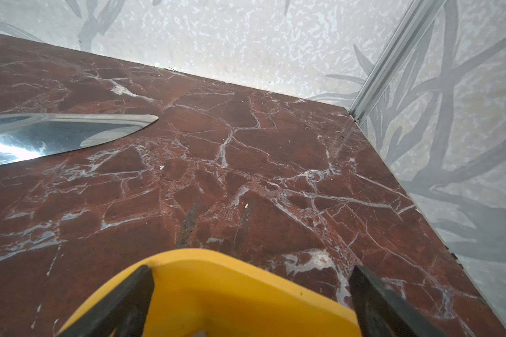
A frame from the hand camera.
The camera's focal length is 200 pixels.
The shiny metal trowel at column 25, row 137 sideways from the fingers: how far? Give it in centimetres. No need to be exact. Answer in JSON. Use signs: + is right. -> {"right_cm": -21}
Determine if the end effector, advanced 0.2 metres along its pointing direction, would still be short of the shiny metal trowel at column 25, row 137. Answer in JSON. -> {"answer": false}
